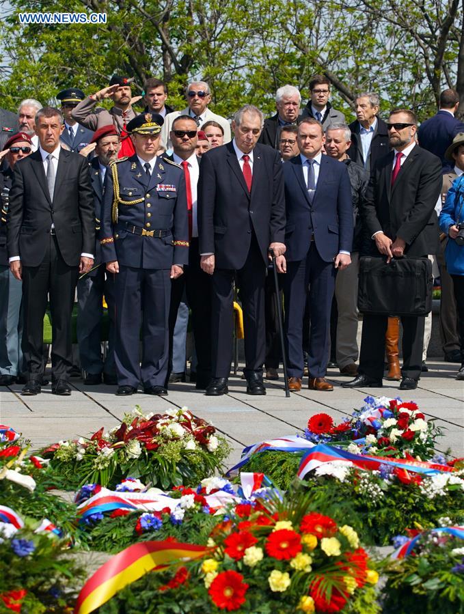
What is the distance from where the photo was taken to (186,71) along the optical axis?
1363 inches

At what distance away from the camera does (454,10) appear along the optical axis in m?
30.6

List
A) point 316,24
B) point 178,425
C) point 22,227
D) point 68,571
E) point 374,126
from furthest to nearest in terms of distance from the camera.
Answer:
1. point 316,24
2. point 374,126
3. point 22,227
4. point 178,425
5. point 68,571

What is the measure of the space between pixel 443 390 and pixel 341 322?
2255 millimetres

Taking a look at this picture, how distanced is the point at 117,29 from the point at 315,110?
14.8 m

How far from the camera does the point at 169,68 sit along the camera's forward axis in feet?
114

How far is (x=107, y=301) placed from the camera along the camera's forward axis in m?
16.7

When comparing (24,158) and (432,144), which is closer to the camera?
(24,158)

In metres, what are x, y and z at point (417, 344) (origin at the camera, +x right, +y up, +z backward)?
(1.63, -0.33, -16.47)

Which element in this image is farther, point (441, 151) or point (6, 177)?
point (441, 151)

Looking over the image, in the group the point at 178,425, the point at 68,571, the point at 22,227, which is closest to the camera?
the point at 68,571

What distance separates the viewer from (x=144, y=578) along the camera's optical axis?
595cm

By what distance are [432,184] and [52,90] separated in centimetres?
1768

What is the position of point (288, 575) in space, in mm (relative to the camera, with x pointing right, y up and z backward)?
(171, -822, -5712)

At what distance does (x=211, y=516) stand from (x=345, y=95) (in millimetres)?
27761

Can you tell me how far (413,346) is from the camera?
16.4 metres

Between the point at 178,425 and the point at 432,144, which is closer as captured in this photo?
the point at 178,425

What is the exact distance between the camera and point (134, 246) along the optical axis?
50.8 feet

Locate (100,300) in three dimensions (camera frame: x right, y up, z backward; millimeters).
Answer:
(-1196, 62, -17015)

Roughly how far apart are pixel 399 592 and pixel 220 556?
64 centimetres

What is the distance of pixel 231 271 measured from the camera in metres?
15.8

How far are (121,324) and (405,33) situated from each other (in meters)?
20.3

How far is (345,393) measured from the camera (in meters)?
15.8
